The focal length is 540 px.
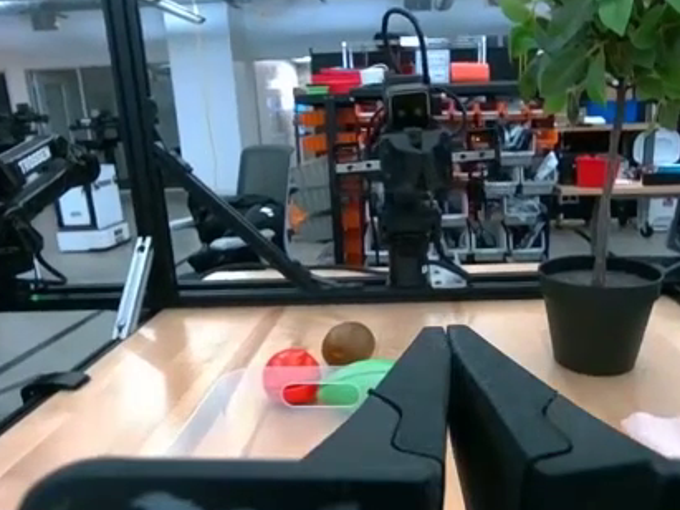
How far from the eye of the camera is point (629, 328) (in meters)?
0.480

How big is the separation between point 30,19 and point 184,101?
1.409m

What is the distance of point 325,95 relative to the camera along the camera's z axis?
2.570 m

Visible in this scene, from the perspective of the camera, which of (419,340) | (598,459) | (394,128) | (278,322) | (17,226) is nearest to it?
(598,459)

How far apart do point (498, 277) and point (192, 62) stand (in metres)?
4.945

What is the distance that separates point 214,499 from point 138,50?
2.557ft

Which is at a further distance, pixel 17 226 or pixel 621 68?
pixel 17 226

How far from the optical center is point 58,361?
106.55 inches

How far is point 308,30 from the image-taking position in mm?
4942

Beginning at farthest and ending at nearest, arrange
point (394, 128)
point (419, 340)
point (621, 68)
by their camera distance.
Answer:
1. point (394, 128)
2. point (621, 68)
3. point (419, 340)

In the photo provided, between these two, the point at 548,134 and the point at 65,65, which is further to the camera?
the point at 65,65

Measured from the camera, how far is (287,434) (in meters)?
0.458

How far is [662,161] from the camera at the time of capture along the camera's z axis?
2.547m

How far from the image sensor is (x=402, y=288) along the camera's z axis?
754 millimetres

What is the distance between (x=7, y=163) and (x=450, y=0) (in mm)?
4407

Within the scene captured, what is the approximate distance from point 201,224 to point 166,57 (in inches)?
134.98

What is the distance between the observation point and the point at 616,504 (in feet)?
0.125

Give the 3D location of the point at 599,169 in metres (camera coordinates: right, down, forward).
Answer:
(1.131, -0.371, 2.222)

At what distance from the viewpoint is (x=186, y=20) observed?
5.029m

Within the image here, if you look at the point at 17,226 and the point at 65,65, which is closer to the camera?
the point at 17,226

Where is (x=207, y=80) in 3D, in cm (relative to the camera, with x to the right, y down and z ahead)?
(-121.5, -162.4, 509.8)

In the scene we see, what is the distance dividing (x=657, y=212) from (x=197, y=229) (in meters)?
2.865

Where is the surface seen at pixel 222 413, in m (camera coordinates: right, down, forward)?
(-0.106, 0.145, 0.501)
